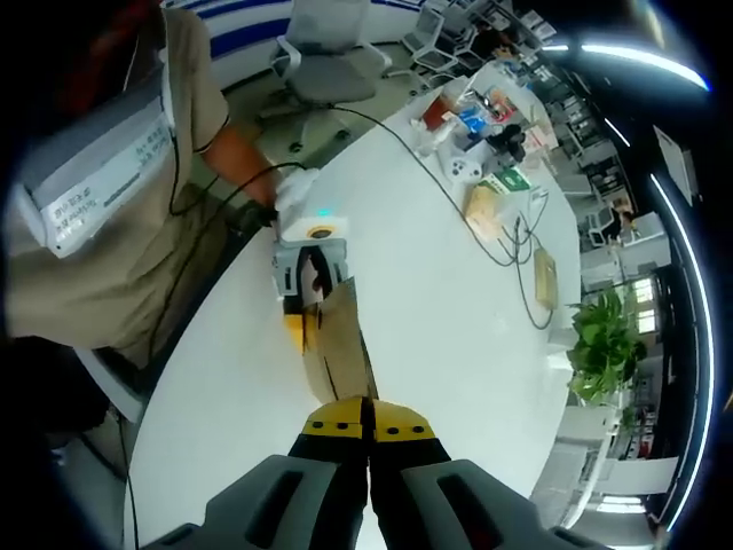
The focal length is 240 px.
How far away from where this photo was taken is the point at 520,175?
1.593 feet

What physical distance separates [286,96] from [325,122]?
33.9 cm

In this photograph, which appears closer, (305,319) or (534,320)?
(305,319)

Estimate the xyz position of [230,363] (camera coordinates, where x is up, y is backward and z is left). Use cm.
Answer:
(-11.1, -27.5, 20.1)

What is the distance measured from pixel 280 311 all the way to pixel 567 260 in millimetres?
1196

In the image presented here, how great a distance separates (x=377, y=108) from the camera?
157.7cm

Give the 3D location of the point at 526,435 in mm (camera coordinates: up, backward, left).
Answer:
(-479, -541, -463)

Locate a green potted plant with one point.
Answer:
(603,344)

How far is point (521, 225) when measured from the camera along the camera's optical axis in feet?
2.297

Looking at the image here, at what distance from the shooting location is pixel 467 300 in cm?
50.0

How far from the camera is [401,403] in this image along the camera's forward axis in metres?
0.380

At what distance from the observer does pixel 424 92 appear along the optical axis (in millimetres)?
1955

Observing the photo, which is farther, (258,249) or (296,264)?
(258,249)

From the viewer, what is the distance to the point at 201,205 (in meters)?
0.361

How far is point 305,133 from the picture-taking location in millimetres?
1226

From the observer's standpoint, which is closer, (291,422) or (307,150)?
(291,422)

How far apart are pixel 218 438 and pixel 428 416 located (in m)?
0.363

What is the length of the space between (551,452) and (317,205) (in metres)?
1.221
